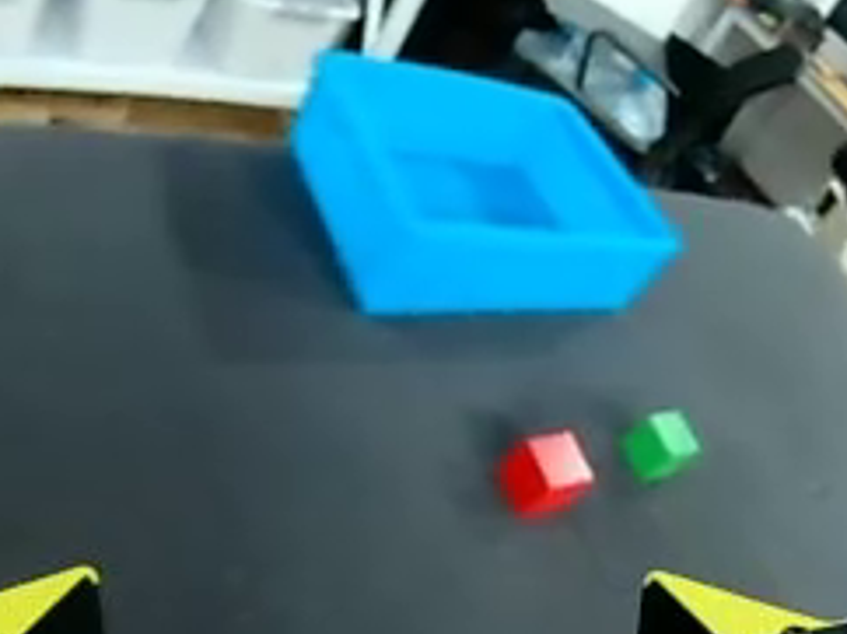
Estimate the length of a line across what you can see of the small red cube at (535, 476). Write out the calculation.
Physical span ≈ 4.4 cm
Edge pixels: (502, 488), (585, 460)
Span in the image = √((585 − 502)² + (488 − 460)²) = 88 px
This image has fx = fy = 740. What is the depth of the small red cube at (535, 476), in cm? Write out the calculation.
Distance = focal length × physical span / span in the image = 740 × 4.4 / 88 = 37.0 cm
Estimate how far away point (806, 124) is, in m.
2.67
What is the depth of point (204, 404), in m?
0.33
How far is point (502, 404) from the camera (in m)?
0.41
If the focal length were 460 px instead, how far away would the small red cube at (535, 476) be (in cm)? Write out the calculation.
Distance = focal length × physical span / span in the image = 460 × 4.4 / 88 = 23.0 cm
